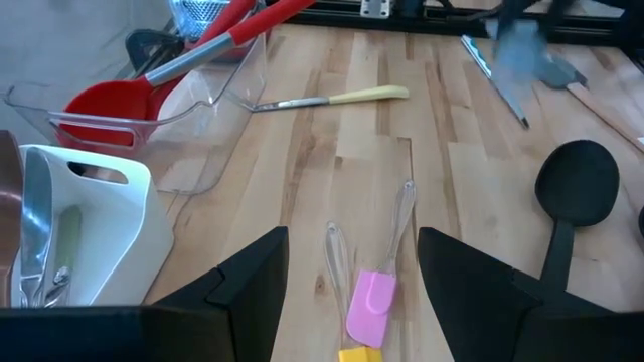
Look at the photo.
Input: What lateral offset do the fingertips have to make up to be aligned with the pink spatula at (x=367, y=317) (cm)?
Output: right: 2.3 cm
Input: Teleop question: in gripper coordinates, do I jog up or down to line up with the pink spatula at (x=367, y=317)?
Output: down
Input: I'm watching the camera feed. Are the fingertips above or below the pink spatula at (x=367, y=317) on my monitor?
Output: above
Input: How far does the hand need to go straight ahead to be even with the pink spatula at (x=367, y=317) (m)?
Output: approx. 0.106 m
